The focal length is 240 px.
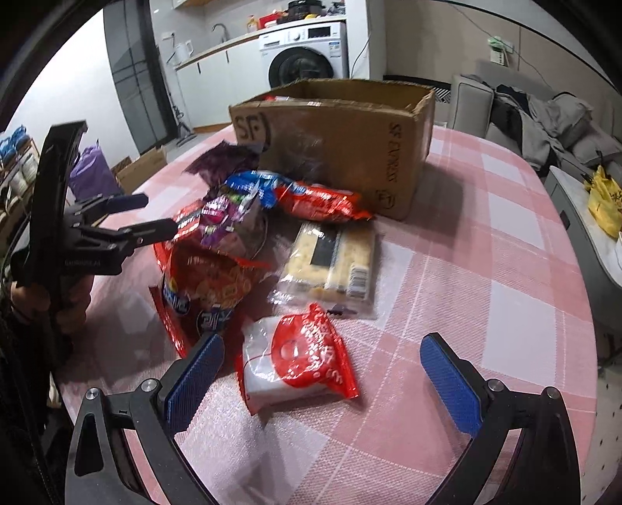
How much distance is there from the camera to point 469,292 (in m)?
0.18

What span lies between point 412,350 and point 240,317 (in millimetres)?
139

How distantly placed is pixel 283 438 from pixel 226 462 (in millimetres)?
48

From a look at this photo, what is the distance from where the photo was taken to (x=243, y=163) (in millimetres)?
257

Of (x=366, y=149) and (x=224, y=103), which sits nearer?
(x=366, y=149)

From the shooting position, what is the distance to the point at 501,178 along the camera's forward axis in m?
0.31

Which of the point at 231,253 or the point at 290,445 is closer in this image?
the point at 290,445

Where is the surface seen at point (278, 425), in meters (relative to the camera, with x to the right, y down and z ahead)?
(-0.029, 0.105, 0.133)

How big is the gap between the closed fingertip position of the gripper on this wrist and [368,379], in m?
0.06

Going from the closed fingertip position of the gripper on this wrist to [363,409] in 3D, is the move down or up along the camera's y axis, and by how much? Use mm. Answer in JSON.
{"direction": "down", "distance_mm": 57}

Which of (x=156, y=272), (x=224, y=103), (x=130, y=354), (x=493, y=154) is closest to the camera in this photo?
(x=130, y=354)

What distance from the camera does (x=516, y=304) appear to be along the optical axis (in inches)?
6.66

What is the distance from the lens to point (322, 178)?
0.25 meters

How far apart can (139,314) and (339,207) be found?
0.768ft

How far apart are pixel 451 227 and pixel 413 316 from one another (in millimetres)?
126

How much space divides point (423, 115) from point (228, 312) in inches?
9.65

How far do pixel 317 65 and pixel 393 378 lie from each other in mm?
1979

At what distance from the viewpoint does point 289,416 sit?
137 mm

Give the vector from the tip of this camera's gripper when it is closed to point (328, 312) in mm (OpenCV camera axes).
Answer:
(4, -3, 53)

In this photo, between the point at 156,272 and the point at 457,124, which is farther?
the point at 457,124

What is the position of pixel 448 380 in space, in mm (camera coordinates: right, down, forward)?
(53, 46, 81)

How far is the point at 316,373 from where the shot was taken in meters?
0.13

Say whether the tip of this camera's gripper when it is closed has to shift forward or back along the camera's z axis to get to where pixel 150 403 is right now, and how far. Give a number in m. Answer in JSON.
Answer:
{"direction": "back", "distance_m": 0.075}

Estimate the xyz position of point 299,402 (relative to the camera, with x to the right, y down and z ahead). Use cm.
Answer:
(-1.5, 9.1, 14.4)

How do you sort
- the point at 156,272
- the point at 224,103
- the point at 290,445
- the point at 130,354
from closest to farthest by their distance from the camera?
1. the point at 290,445
2. the point at 130,354
3. the point at 156,272
4. the point at 224,103

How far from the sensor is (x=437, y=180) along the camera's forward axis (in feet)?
0.97

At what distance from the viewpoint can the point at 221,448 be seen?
4.76 inches
